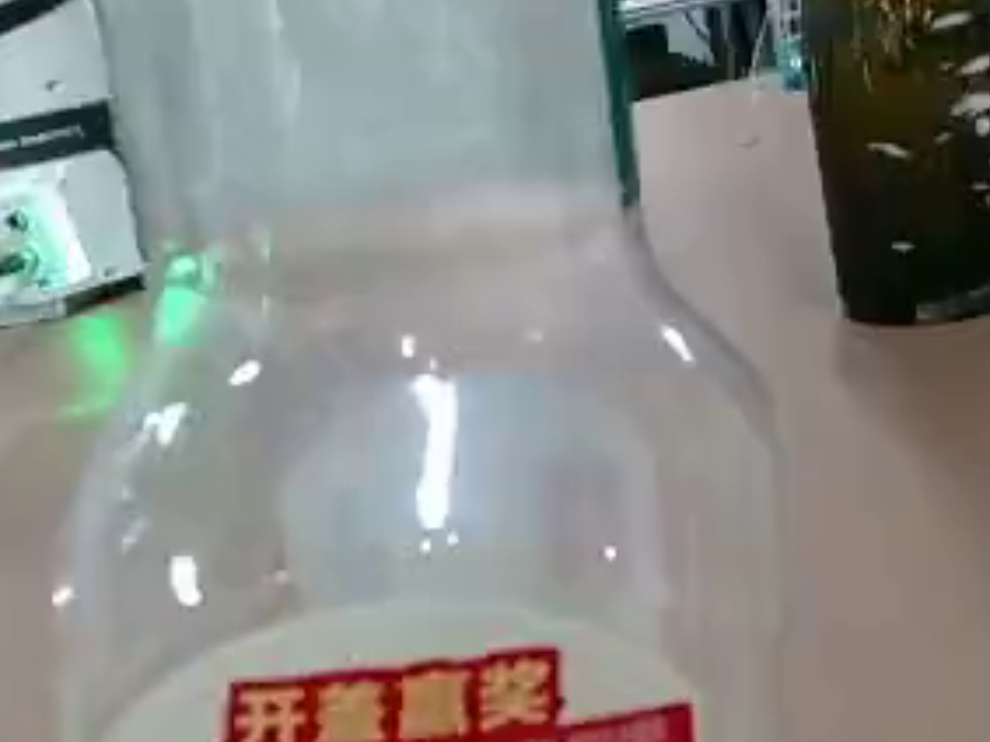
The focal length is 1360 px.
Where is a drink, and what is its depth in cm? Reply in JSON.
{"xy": [425, 582], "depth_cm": 9.0}
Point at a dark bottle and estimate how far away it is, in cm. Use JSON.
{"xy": [914, 110], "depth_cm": 55.3}
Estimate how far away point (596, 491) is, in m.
0.095
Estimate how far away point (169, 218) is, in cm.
9.8
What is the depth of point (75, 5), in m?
1.048
